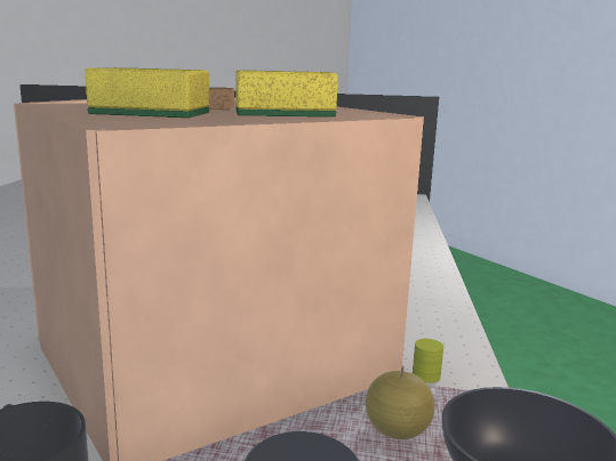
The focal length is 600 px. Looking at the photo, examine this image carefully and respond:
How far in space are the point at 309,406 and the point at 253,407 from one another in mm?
68

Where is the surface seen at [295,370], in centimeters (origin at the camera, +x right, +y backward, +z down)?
(-1.2, -58.3, 13.7)

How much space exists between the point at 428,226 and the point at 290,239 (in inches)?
32.77

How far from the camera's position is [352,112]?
2.118ft

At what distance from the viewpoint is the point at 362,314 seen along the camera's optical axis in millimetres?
618

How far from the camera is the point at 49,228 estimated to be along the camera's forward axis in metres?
0.573

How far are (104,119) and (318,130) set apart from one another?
7.21 inches

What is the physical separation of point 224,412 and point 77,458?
0.501ft

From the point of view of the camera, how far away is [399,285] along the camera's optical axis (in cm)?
63.9

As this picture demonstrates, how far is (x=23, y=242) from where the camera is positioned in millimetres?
1118

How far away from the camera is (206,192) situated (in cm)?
48.2

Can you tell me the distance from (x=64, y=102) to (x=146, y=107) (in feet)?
0.702

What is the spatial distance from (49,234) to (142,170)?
18.8 cm

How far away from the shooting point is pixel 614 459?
1.578ft

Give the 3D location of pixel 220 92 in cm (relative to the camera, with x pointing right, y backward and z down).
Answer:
(-9.2, -62.8, -14.4)

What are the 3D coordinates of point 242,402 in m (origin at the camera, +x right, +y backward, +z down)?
(-0.061, -0.555, 0.160)

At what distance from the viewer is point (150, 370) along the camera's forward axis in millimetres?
491

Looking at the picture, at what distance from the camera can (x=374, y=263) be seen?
60.9cm
